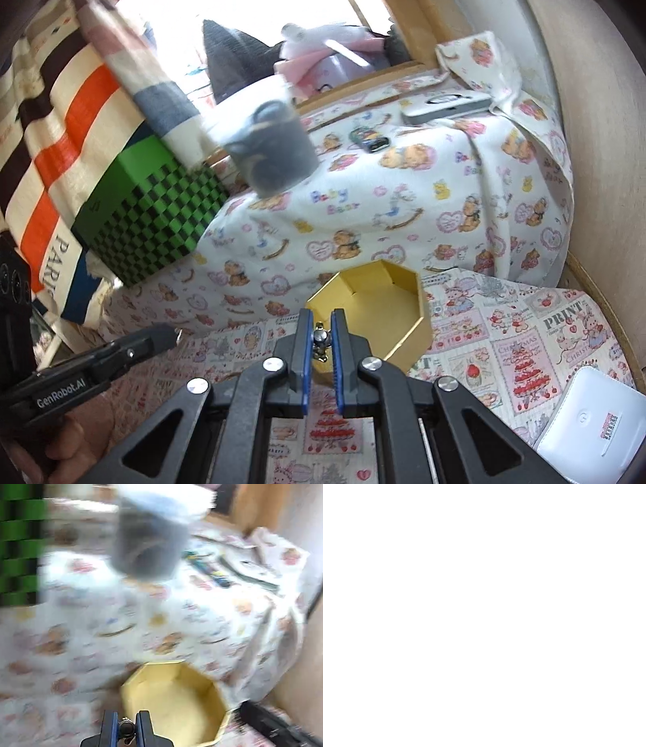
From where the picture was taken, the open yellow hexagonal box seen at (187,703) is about 30.2 cm away.
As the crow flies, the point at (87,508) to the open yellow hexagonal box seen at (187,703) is 27.2 cm.
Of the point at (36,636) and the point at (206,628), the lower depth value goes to the point at (36,636).
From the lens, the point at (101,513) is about 26.9 cm away.
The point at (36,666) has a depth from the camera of 22.0 cm.
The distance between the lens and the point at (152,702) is 29.1 cm.
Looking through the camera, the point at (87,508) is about 25.8 cm away.
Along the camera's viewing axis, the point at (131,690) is 28.6 cm out.
